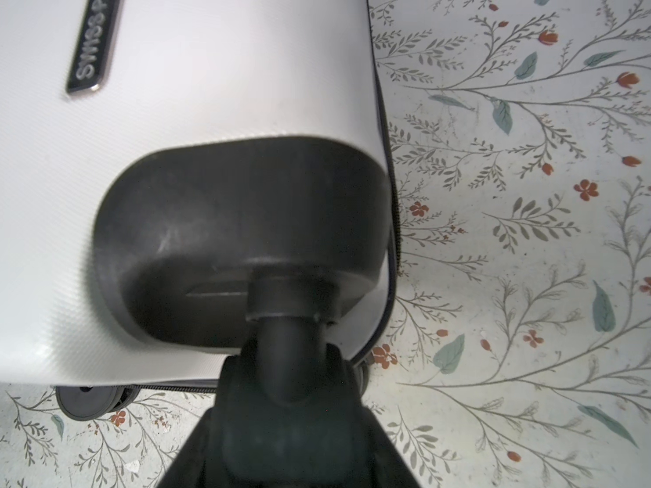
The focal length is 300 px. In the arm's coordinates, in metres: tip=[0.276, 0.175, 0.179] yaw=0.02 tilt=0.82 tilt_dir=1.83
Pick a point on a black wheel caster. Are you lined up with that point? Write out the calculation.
Black wheel caster: pixel (83, 403)
Where the gripper would land if lowered straight down: (286, 425)
Offset right in the picture ~ -0.211 m
Offset up in the picture ~ -0.012 m (as if seen from straight overhead; perspective puts the point's pixel above the landing spot)
Picture right, in the arm's axes = (cos(yaw), sin(yaw)) = (cos(0.02), sin(0.02)) = (1.000, 0.020)
Picture up, in the arm's axes = (-sin(yaw), cos(yaw)) = (-0.020, 1.000)
Move = offset right * picture right + offset up * picture up = -0.211 * (1.000, 0.020) + (-0.012) * (-0.020, 1.000) = (-0.211, -0.016) m
Target = tip + move = (0.276, 0.175) + (-0.211, -0.016) = (0.065, 0.159) m
Distance to move = sqrt((-0.211)**2 + (-0.016)**2) = 0.212 m
Lined up (within 0.02 m)? 0.212 >= 0.02, so no
